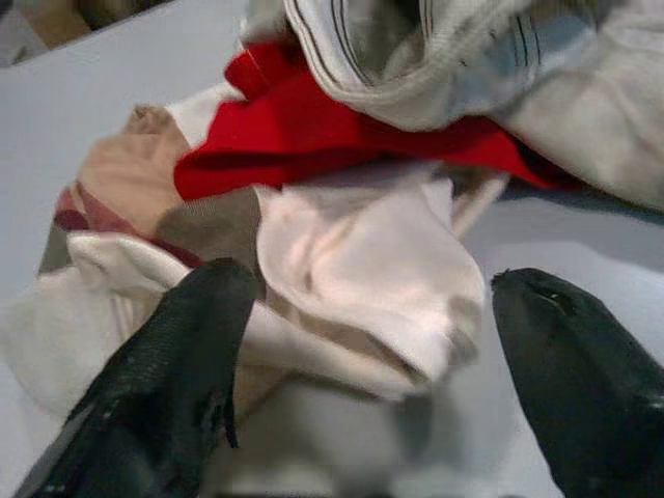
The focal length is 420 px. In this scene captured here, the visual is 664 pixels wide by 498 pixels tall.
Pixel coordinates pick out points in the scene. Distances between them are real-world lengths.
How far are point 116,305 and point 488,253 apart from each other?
13.9 cm

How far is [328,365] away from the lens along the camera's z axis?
0.397ft

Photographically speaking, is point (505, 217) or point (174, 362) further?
point (505, 217)

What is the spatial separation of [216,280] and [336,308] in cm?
4.4

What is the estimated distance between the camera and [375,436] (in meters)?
0.140

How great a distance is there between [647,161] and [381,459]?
0.454ft

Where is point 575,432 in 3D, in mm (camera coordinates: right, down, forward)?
(40, 31, 70)

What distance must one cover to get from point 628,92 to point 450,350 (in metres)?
0.122

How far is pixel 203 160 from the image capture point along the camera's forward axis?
16.3 centimetres

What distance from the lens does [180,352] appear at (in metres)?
0.066

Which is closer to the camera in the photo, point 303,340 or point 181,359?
point 181,359

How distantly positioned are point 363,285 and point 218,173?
0.075 meters

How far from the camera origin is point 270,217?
6.20 inches

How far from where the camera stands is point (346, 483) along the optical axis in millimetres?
134

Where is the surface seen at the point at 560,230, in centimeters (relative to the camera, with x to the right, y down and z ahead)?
(9.0, -0.7, 16.9)

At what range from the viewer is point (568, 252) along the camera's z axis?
0.162 meters

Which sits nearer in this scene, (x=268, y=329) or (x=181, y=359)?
(x=181, y=359)

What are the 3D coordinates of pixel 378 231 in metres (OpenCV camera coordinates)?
(0.015, -0.006, 0.147)

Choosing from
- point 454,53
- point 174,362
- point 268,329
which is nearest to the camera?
point 174,362

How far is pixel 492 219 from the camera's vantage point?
0.180 metres

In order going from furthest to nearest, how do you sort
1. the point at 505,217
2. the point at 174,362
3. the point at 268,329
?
the point at 505,217 → the point at 268,329 → the point at 174,362

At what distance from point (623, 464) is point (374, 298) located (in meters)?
0.079

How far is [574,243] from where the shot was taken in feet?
0.538
